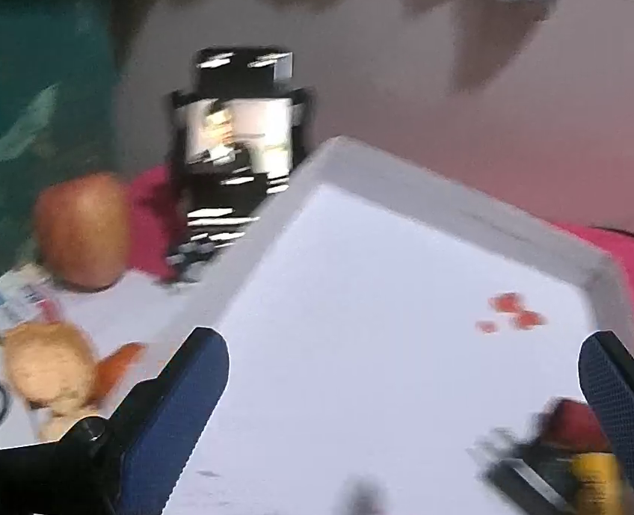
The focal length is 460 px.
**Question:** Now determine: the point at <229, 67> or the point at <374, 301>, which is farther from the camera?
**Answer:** the point at <229, 67>

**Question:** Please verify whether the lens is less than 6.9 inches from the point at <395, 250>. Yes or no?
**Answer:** no

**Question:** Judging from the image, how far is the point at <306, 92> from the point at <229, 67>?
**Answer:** 2.6 inches

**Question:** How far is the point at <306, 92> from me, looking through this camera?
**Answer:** 13.8 inches

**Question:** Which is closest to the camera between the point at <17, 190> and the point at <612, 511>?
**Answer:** the point at <612, 511>

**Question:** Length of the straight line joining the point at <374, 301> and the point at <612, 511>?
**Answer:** 7.4 inches

